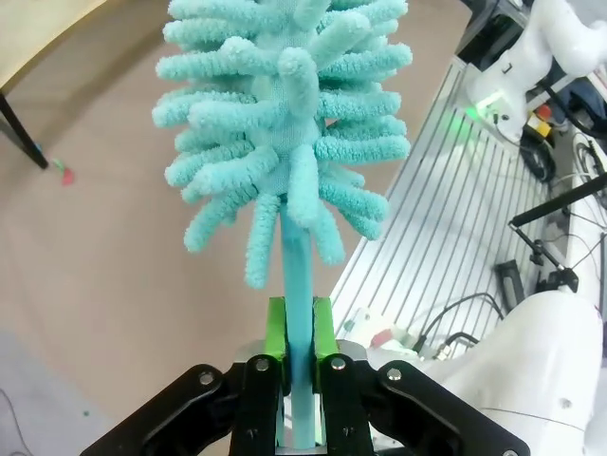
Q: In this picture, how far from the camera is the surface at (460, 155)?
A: 763 millimeters
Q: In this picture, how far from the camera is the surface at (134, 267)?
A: 364 millimeters
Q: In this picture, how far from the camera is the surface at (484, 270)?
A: 689 millimeters
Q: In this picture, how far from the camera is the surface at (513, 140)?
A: 824 millimeters
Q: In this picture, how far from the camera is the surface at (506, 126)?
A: 801 millimeters
